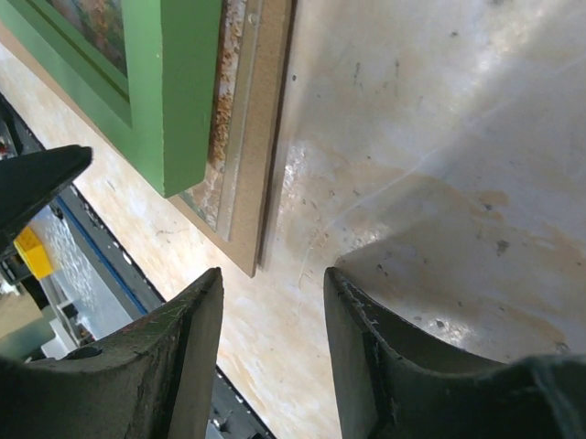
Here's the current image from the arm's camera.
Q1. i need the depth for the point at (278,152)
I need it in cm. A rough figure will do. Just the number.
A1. 14

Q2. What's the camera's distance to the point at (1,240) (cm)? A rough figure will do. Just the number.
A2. 17

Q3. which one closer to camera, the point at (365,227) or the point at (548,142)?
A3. point at (548,142)

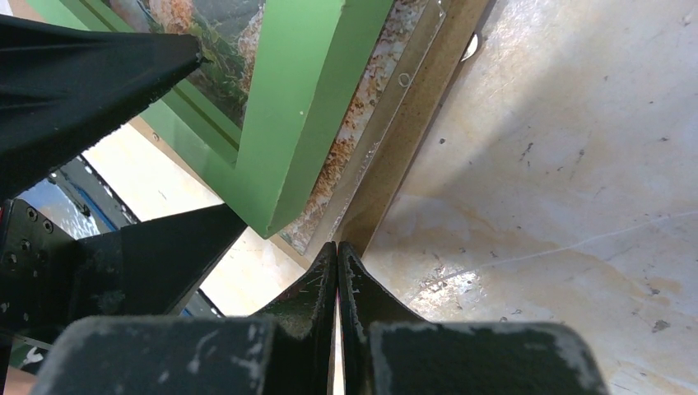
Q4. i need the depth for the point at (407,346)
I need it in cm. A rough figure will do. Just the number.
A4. 3

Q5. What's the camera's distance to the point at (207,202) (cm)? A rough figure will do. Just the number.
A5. 22

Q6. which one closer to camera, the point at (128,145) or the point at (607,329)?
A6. point at (607,329)

